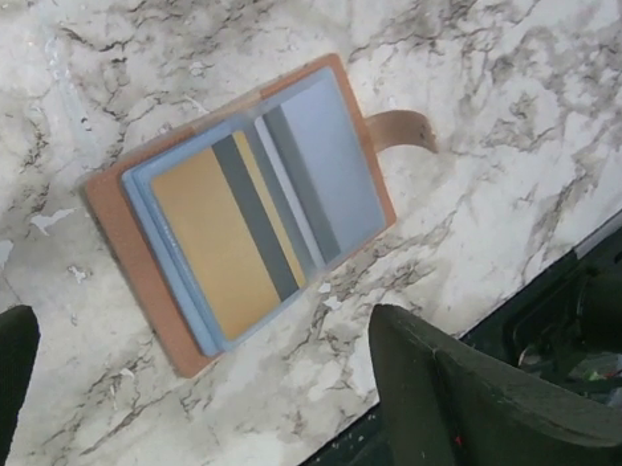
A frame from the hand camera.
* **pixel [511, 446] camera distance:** 8.2 cm.
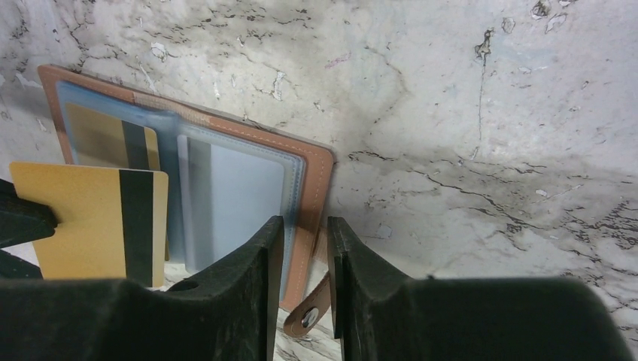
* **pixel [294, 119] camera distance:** 13.9 cm.
